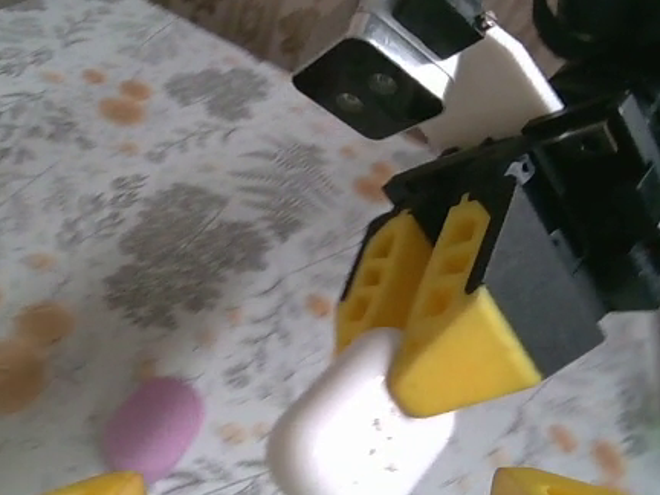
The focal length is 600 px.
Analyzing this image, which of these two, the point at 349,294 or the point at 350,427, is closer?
the point at 350,427

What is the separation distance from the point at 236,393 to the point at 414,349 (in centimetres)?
22.0

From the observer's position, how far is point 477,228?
0.17 m

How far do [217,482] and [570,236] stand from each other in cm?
22.7

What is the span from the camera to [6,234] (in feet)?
1.25

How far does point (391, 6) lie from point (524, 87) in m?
0.05

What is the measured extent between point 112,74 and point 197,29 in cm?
16.3

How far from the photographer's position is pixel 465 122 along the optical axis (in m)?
0.21

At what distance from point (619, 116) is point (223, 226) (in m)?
0.34

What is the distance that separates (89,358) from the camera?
1.114 ft

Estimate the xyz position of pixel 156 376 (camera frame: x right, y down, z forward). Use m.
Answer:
(-0.103, 0.077, 0.348)

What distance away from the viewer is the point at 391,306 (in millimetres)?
193

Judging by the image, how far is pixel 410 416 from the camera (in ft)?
0.55

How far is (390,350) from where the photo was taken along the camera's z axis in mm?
169

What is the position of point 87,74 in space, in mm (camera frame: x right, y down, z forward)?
(-222, -159, 545)

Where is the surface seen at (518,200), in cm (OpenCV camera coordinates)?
(5.3, -1.3, 16.9)

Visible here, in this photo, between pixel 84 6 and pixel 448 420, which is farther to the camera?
pixel 84 6

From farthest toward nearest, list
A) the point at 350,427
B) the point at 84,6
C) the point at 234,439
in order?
1. the point at 84,6
2. the point at 234,439
3. the point at 350,427

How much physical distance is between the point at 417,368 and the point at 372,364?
0.01 metres

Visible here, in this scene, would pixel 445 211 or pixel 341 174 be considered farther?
pixel 341 174

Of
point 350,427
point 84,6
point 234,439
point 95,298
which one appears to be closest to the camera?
point 350,427

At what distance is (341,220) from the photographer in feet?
1.72

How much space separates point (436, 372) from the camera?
16.1 cm
